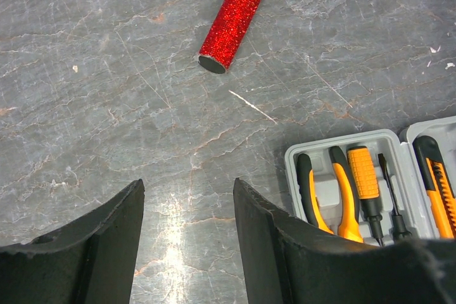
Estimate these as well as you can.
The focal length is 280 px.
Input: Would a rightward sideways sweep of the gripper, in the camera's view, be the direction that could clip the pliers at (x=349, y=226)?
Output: Yes
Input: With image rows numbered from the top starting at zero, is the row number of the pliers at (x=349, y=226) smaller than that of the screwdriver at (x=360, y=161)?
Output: No
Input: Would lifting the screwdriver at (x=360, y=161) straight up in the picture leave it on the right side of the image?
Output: Yes
